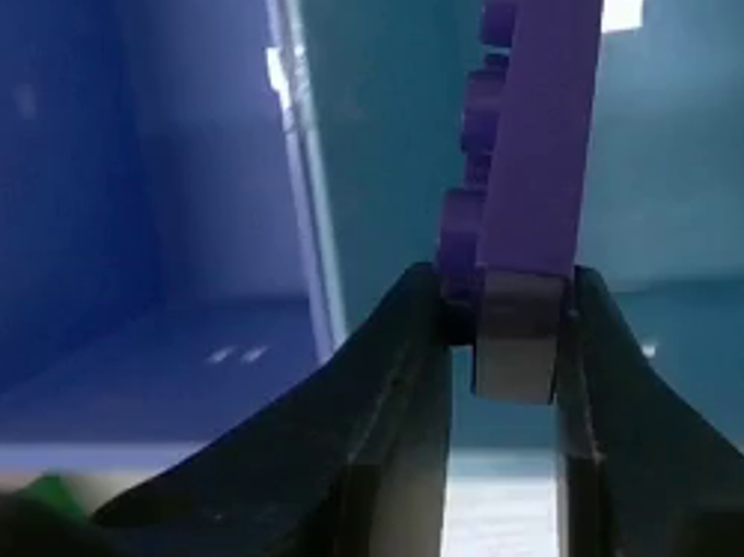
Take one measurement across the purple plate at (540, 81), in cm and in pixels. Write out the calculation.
True size ≈ 1.4 cm
Opposite edges: (466, 109), (590, 124)
Size in pixels = √((590 − 466)² + (124 − 109)²) = 125 px
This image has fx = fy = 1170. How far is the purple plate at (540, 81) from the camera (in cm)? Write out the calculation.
Depth = focal length × true size / size in pixels = 1170 × 1.4 / 125 = 13.1 cm
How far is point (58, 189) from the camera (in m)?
0.223
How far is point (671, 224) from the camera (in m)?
0.231
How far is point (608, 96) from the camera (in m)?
0.230
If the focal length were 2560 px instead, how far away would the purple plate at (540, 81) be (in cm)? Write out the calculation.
Depth = focal length × true size / size in pixels = 2560 × 1.4 / 125 = 28.7 cm
